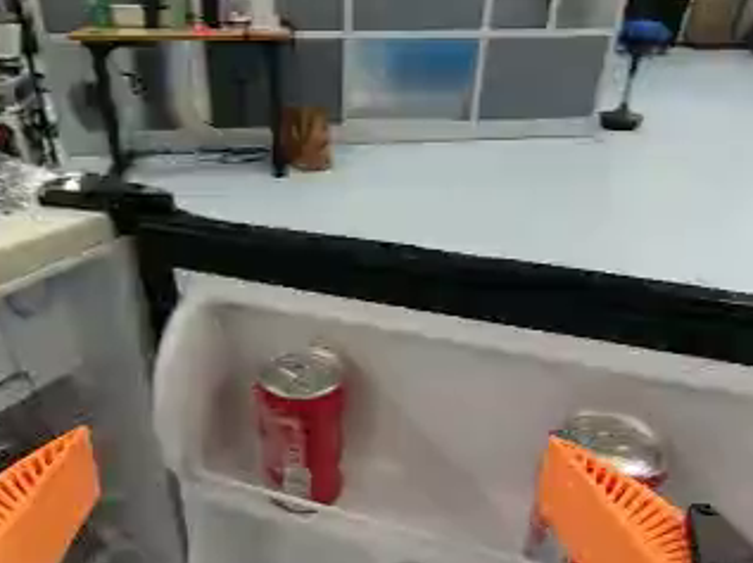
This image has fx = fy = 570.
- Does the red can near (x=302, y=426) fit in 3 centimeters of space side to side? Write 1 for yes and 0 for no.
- 0
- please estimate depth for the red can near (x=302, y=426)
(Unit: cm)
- roughly 36.1 centimeters
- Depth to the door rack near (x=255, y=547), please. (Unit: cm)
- roughly 44.4 centimeters
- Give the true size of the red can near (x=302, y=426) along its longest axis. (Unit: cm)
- roughly 9.7 centimeters
